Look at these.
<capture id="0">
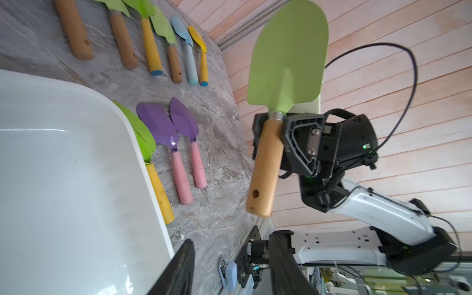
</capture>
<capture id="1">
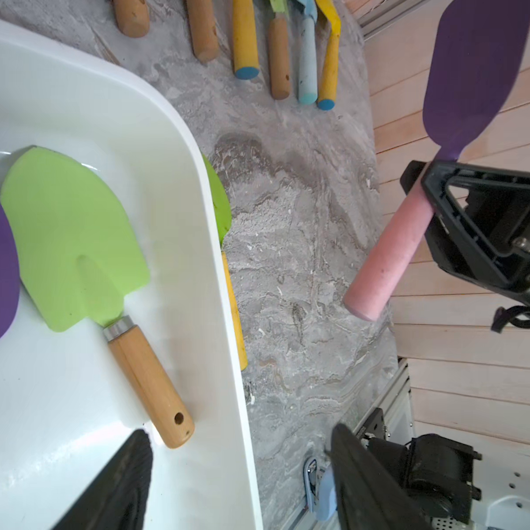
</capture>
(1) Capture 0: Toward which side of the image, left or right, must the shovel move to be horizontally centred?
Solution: right
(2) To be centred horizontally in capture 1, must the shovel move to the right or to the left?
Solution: right
